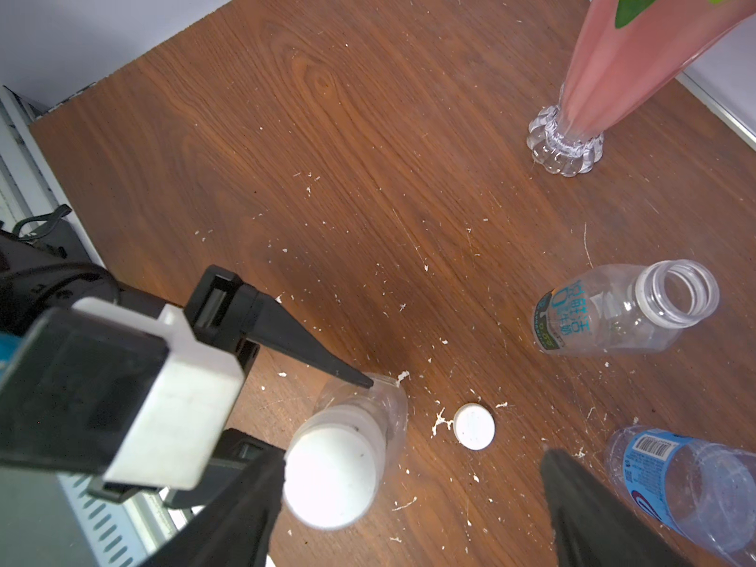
(1) Measure the sideways offset of the cap at (330, 471) from the jaws.
1: 0.029 metres left
2: 0.029 metres right
Solution: 1
(2) From what the wrist cam shows, up or down to be dead-on the cap at (330, 471)?
1: down
2: up
Solution: 1
(3) How far forward until the jaws are level with the cap at (330, 471), in m?
Solution: 0.022 metres
